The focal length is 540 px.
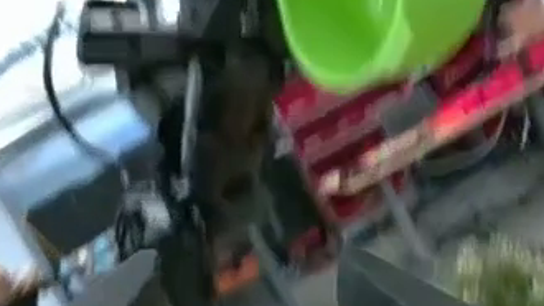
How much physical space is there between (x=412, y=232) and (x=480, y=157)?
0.713 metres

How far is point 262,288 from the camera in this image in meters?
3.613

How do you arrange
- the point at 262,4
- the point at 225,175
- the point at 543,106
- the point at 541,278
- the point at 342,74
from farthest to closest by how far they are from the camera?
the point at 543,106
the point at 541,278
the point at 225,175
the point at 262,4
the point at 342,74

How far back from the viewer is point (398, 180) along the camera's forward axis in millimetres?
3752

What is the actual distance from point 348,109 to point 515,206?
1.356 meters

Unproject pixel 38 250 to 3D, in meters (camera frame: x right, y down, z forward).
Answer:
(-2.046, 0.859, 4.392)

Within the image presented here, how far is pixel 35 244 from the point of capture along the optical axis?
4.400 metres

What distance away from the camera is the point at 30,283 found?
4525 mm

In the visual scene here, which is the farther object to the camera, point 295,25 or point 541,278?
point 541,278

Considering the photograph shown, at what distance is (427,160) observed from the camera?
3748 millimetres

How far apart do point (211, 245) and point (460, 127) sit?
3228 mm

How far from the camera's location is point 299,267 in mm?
4391

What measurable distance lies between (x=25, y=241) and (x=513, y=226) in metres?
3.824

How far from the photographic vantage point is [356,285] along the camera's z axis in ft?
0.316

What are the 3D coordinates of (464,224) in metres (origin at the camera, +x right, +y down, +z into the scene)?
(1.292, 0.497, 3.835)

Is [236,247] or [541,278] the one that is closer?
[236,247]

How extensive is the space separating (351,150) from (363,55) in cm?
415.3

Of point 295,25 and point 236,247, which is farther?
point 236,247

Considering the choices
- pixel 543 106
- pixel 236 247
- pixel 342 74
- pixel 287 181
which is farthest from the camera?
pixel 287 181

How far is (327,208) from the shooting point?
14.406ft

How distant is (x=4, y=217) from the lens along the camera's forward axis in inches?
176.61

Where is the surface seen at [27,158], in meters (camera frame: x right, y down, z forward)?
(-2.227, 0.048, 4.576)

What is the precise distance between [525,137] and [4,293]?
4.341m
